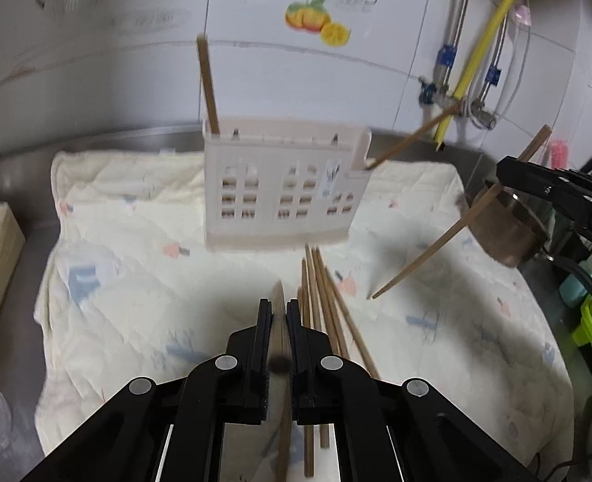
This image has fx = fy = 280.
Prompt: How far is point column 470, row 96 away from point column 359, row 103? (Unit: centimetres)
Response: Roughly 25.5 centimetres.

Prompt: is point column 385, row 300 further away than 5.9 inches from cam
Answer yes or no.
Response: yes

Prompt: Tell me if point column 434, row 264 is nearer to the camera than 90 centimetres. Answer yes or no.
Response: yes

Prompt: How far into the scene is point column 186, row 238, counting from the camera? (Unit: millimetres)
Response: About 322 millimetres.

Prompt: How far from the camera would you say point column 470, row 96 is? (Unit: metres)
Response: Point column 470, row 96 sits about 0.416 metres away.

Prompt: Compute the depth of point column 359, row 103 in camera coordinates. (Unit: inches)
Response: The camera is 15.7 inches from point column 359, row 103.

